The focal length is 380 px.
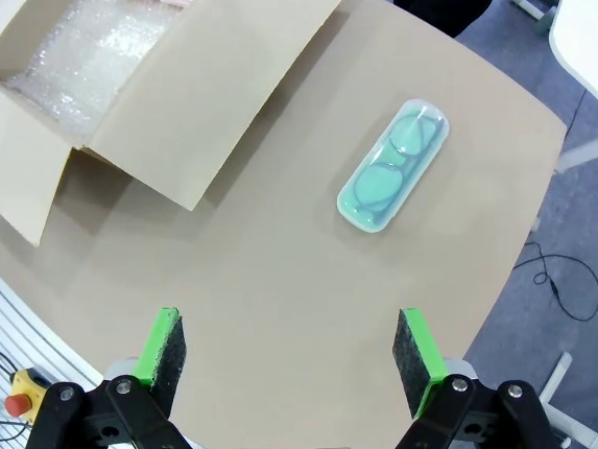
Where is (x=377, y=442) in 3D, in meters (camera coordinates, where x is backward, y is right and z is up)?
(-0.389, 0.093, -0.257)

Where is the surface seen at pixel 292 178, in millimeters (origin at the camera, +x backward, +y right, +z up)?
(-418, -7, 52)

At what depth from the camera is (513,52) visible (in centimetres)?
130.0

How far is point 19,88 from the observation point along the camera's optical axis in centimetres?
40.7

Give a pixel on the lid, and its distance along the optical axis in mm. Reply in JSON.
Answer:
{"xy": [395, 163], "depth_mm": 398}

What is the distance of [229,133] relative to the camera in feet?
1.227

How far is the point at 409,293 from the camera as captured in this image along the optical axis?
0.405 metres

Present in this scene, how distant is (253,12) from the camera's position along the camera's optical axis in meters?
0.360

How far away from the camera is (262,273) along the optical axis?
40.9 cm

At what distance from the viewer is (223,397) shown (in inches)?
15.59

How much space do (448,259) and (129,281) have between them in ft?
1.213

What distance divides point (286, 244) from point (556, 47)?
1.675 feet

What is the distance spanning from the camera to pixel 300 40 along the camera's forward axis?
15.10 inches

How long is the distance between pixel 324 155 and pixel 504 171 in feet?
0.742

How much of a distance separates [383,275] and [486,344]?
3.455ft

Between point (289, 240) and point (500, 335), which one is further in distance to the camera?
point (500, 335)

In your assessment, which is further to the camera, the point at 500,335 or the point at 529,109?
the point at 500,335
